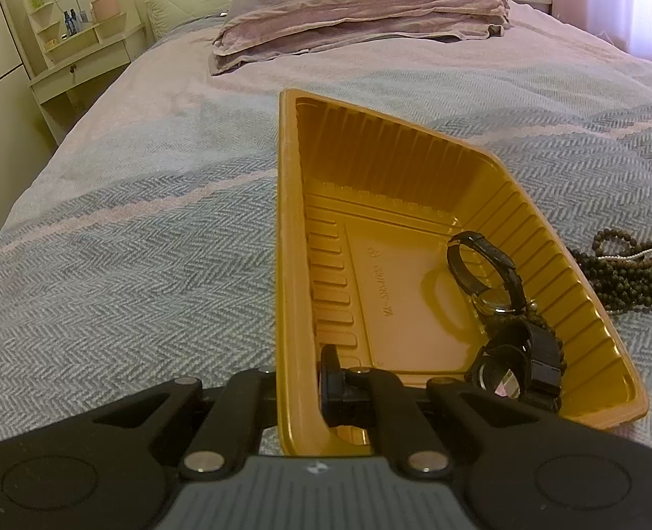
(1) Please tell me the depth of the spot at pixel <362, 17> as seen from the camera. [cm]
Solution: 73.1 centimetres.
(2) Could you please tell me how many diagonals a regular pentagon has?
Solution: Five diagonals
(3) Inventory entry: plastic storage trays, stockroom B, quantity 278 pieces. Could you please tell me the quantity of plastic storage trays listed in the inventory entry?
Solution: 278 pieces
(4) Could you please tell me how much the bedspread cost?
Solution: I can't tell from the photo.
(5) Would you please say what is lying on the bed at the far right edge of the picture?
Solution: It is a bunch of dark beaded strands.
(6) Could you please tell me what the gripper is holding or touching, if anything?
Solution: The rim of a yellow plastic tray.
